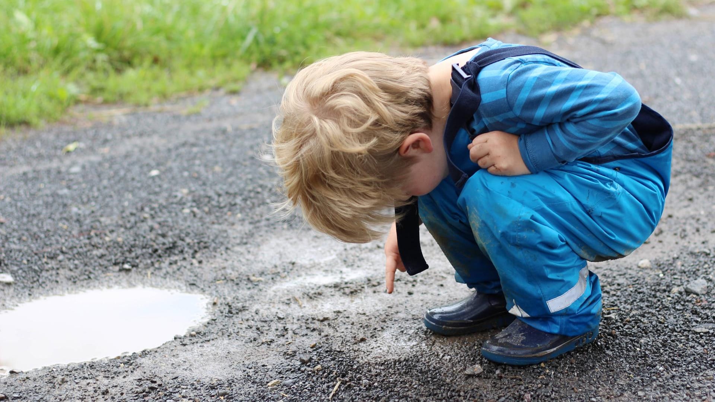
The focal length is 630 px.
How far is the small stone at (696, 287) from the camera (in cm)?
208.6
